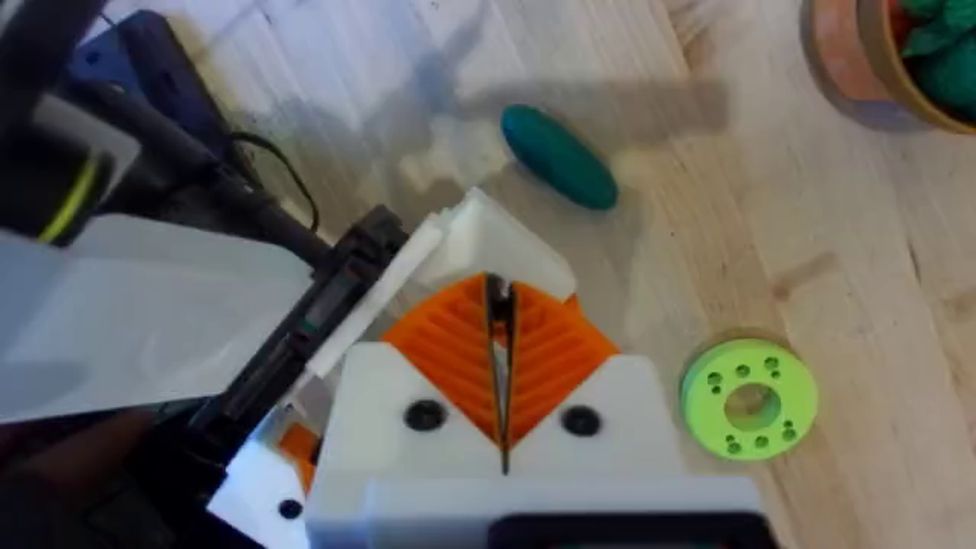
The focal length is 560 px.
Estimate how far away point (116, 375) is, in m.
0.149
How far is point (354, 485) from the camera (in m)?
0.111
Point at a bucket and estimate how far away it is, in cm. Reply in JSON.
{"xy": [892, 61], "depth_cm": 25.0}
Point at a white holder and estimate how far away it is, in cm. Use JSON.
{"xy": [488, 244], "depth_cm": 20.1}
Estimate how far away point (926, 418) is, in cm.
39.9
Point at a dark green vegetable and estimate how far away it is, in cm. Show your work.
Pixel: (558, 153)
Endpoints: (503, 111), (613, 205)
Span in pixels = √((613 − 503)² + (205 − 111)²) = 145 px
Actual span ≈ 9.1 cm
Distance from the camera = focal length × actual span ÷ span in pixels = 560 × 9.1 ÷ 145 = 35.1 cm
